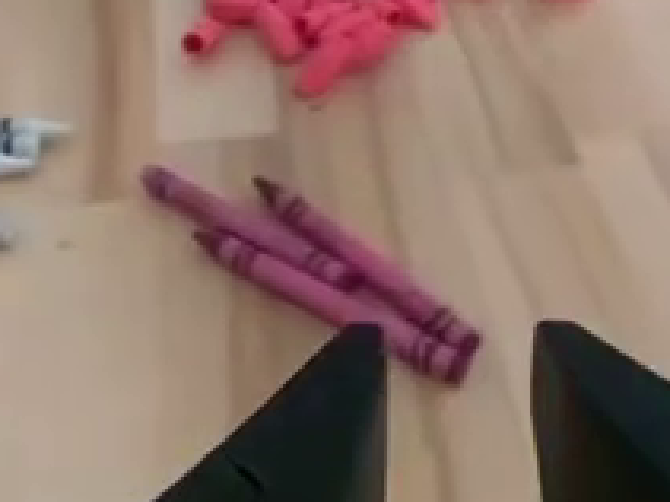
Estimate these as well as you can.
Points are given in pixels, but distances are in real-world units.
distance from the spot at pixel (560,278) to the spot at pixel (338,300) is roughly 0.066 metres
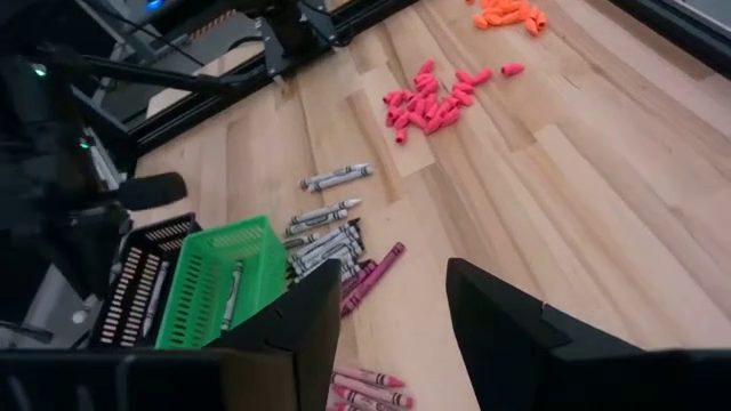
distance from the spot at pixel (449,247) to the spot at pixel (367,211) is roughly 0.101 metres
